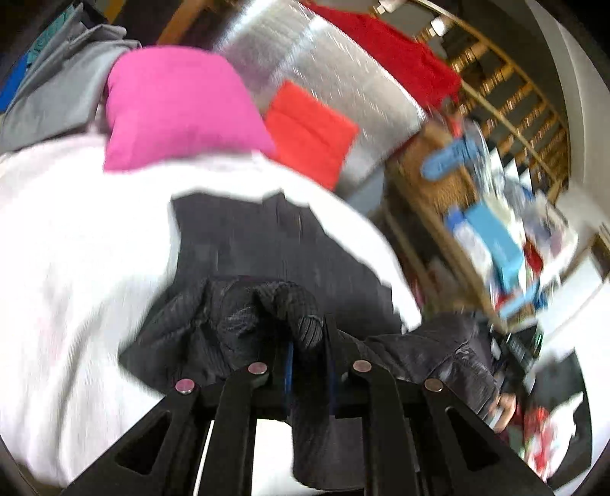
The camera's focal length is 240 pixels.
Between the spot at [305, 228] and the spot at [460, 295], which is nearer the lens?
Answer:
Depth-wise, of the spot at [460, 295] and the spot at [305, 228], the nearer is the spot at [305, 228].
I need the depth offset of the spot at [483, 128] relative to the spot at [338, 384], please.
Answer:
The extra depth of the spot at [483, 128] over the spot at [338, 384] is 0.888 m.
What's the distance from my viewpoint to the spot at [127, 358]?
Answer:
The camera is separated from the spot at [127, 358] by 0.173 m.
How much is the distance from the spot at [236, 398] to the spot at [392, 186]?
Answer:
The Euclidean distance from the spot at [236, 398] to the spot at [392, 186] measures 1.305 m.
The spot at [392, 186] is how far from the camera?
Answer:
The depth of the spot at [392, 186] is 1.177 m.
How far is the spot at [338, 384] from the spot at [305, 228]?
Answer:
Measured point to point, the spot at [338, 384] and the spot at [305, 228] are 0.482 m apart.
